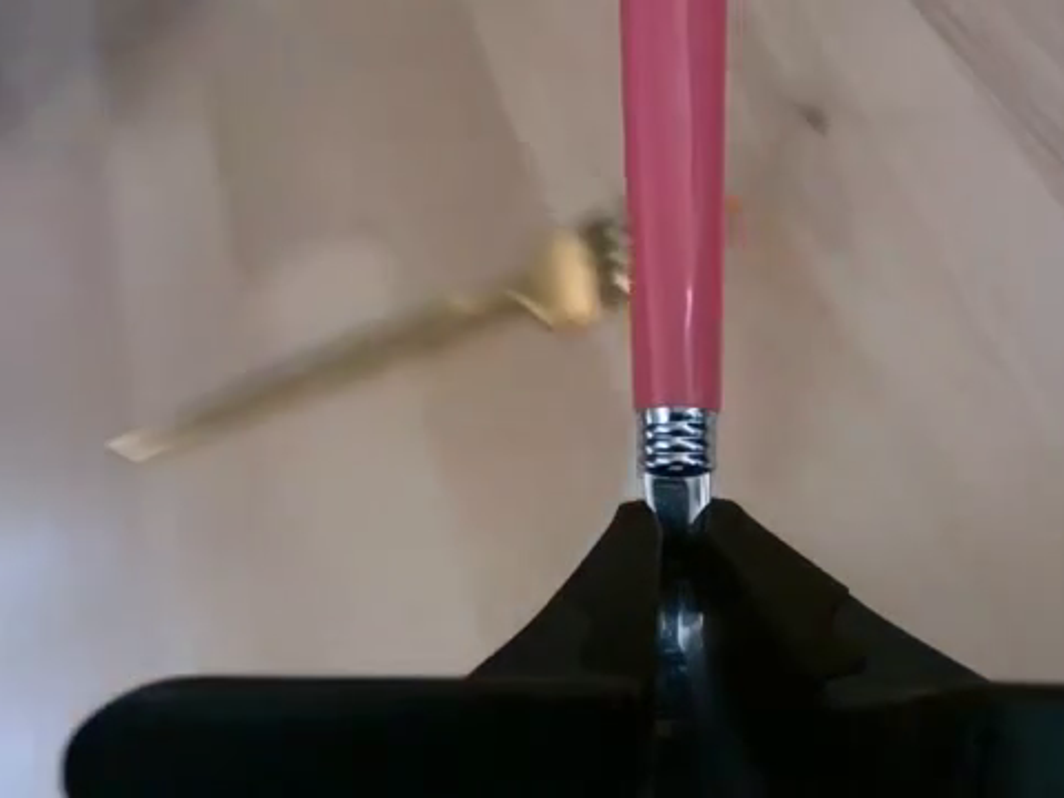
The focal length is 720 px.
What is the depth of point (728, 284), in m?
0.154
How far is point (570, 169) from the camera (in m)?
0.176
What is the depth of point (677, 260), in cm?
10.6
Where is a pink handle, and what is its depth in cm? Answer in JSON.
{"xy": [677, 200], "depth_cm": 10.6}
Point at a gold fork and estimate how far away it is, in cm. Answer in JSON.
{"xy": [371, 344], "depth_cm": 18.5}
